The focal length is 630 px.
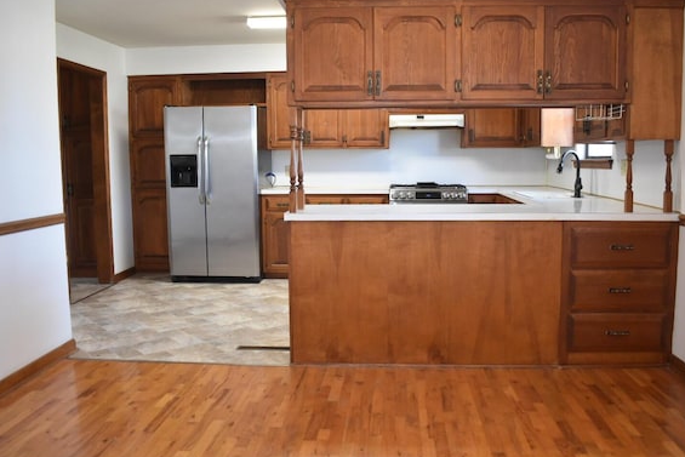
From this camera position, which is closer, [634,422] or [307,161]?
[634,422]

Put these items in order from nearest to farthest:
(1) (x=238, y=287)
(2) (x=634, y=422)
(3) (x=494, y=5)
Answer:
(2) (x=634, y=422) < (3) (x=494, y=5) < (1) (x=238, y=287)

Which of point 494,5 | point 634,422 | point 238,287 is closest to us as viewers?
point 634,422

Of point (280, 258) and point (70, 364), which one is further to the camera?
point (280, 258)

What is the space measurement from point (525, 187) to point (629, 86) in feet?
9.20

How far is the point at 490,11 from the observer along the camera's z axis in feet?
11.1

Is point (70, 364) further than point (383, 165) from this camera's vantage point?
No

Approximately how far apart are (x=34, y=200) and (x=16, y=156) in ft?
0.92

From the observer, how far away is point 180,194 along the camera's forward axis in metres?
5.91

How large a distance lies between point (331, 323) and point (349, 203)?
2.47 m

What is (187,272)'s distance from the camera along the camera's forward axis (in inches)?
235

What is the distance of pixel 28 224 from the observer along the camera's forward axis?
11.1 ft

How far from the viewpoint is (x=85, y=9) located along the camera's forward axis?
4.68 m

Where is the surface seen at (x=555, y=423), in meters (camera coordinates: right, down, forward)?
(0.94, 0.86, 2.76)

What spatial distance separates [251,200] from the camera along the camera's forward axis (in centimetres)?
583

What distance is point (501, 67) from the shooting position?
3.41 metres

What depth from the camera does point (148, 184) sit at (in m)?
6.33

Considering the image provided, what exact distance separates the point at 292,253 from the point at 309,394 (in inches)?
30.7

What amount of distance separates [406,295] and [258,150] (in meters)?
3.18

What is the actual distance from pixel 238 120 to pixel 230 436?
3631 millimetres

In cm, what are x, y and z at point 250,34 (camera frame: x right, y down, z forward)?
(-83, -175, 569)

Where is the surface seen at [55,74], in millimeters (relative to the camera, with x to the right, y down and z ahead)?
(-1669, -895, 3681)

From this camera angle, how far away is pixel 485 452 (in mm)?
2505
